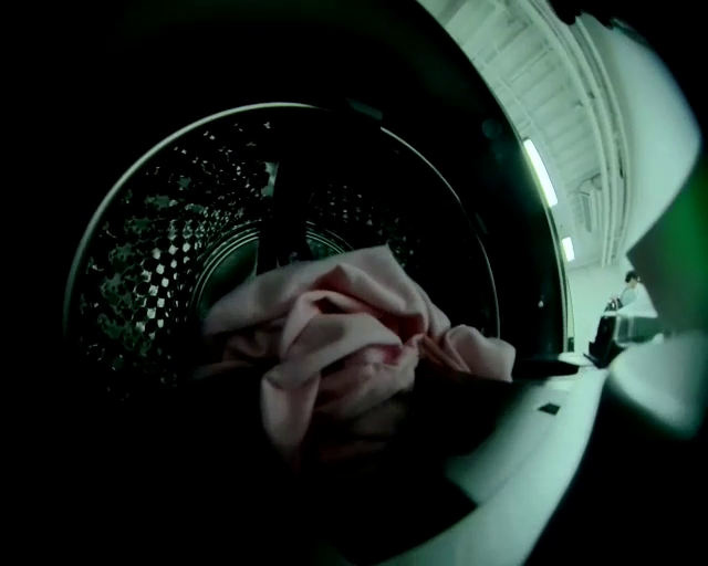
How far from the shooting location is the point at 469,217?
162mm

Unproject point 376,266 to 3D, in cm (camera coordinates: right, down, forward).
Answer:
(1.5, -1.0, 10.1)

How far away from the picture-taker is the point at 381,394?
0.073 m

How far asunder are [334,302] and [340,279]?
0.54 inches

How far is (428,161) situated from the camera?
13.5 cm

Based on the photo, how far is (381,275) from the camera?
0.100 meters

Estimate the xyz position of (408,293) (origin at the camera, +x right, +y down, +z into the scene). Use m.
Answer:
(0.035, 0.007, 0.098)

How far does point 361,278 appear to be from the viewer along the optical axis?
3.76 inches

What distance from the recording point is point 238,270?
34.4cm

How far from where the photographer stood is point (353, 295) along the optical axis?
0.312ft

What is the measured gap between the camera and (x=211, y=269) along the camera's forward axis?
0.320m
